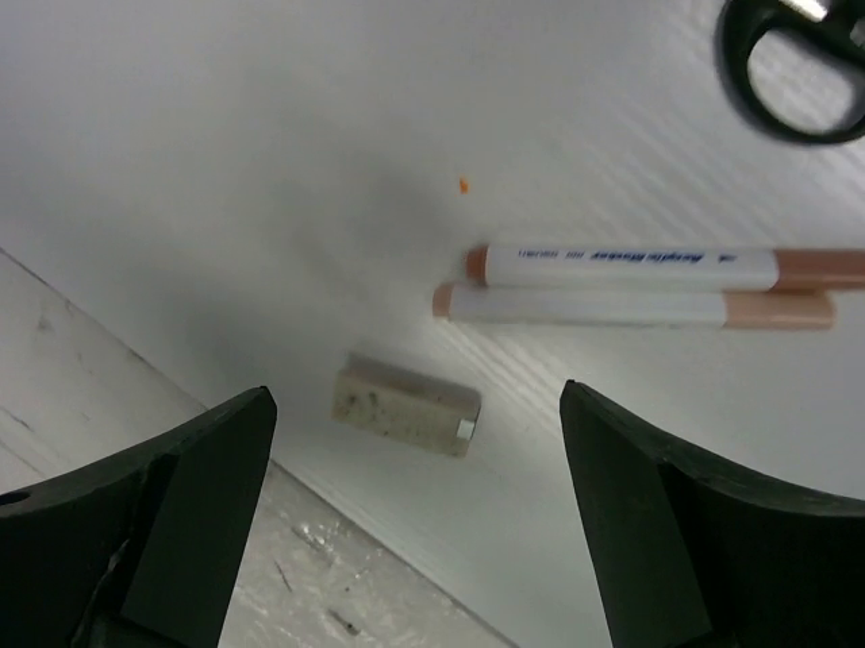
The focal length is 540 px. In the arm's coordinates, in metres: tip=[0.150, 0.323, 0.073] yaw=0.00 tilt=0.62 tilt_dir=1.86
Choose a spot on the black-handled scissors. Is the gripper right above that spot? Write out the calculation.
Black-handled scissors: pixel (830, 26)
Spot straight below the gripper: (447, 343)
Gap right in the picture ≈ 0.105 m
Gap up in the picture ≈ 0.096 m
Picture right, in the arm's axes = (cos(yaw), sin(yaw)) = (cos(0.00), sin(0.00)) = (1.000, 0.000)
Picture up, in the arm's axes = (-sin(yaw), cos(yaw)) = (0.000, 1.000)
Move = gap right · picture right + gap up · picture up = 0.105 · (1.000, 0.000) + 0.096 · (0.000, 1.000) = (0.105, 0.096) m
Target = tip + move = (0.150, 0.323) + (0.105, 0.096) = (0.255, 0.419) m
Length of the move = √(0.105² + 0.096²) = 0.142 m
Lined up (within 0.02 m)? 0.142 ≥ 0.02, so no
